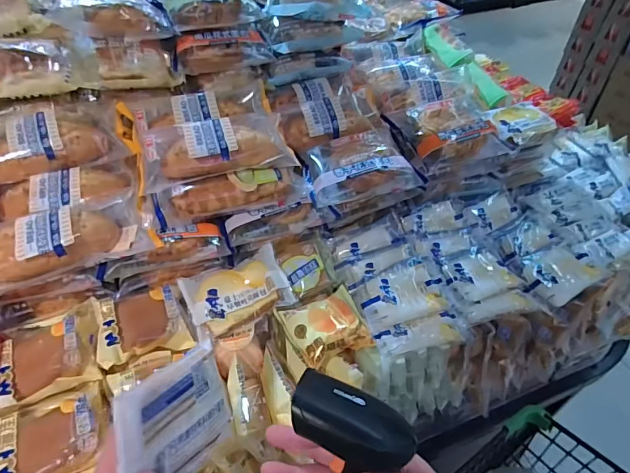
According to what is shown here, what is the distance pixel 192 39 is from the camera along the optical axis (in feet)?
2.09

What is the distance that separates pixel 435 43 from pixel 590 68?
6.648ft

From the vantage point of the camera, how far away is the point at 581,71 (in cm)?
233.4

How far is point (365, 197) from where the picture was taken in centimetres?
61.2

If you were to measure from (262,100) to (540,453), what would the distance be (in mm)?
865

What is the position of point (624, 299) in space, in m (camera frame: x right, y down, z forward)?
(0.495, 0.101, 0.660)

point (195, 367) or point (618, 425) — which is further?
point (618, 425)

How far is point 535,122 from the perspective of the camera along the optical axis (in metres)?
0.69

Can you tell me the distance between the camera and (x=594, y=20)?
7.095 feet

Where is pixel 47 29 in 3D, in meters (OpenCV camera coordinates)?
(-0.423, -0.327, 0.667)

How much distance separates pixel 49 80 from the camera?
0.61 meters

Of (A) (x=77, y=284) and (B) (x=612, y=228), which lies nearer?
(A) (x=77, y=284)

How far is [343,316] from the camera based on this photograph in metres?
0.55

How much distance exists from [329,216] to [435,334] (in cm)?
21.9

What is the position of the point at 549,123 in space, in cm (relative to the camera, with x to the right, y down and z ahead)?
(39.9, -19.2, 70.5)

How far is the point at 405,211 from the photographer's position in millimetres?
662

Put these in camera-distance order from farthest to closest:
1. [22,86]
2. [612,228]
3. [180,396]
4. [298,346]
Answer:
[612,228], [22,86], [298,346], [180,396]

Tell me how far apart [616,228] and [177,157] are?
0.71 m

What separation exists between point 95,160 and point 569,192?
772 mm

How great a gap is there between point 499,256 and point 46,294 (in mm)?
641

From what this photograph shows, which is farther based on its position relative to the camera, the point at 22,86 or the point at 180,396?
the point at 22,86

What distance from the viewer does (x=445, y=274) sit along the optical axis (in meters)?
0.60

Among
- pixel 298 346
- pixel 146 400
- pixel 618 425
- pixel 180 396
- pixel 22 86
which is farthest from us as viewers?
pixel 618 425
